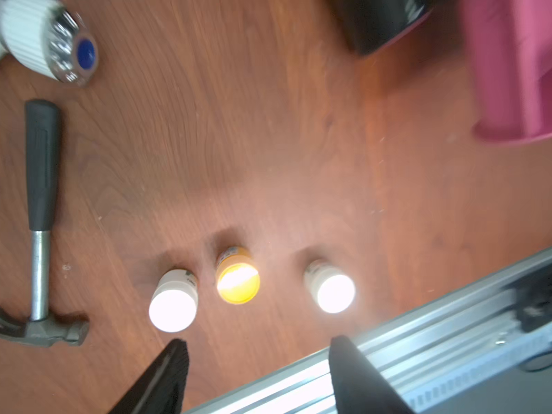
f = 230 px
Which sits further from the lens, the surface at (x=398, y=82) or the surface at (x=345, y=364)? Answer in a sentence.
In this photo, of the surface at (x=345, y=364) and the surface at (x=398, y=82), the more distant one is the surface at (x=398, y=82).
So is the surface at (x=516, y=75) further from the camera than 300 mm, would you say?
No.
The surface at (x=465, y=337) vs the surface at (x=18, y=69): how much deeper into the scene is the first? Answer in a sentence.
The surface at (x=465, y=337) is farther from the camera than the surface at (x=18, y=69) by 158 mm.
how far the surface at (x=345, y=364) from the surface at (x=298, y=342)
Answer in a sentence.
distance from the surface at (x=345, y=364) to the surface at (x=298, y=342) is roughly 184 mm
